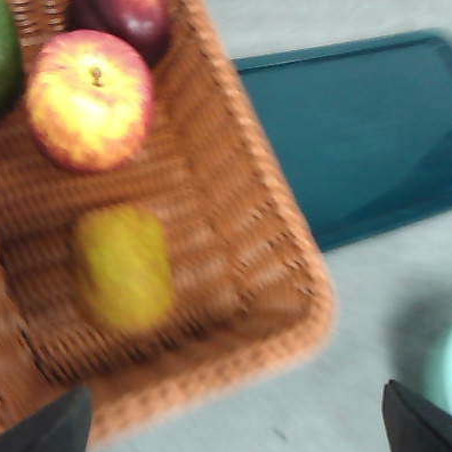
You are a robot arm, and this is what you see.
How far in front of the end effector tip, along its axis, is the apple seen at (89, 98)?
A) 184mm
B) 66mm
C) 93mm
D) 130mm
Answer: A) 184mm
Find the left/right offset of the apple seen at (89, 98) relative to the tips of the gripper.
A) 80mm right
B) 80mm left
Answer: B) 80mm left
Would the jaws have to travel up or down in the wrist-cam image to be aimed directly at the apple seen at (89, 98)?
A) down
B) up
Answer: B) up
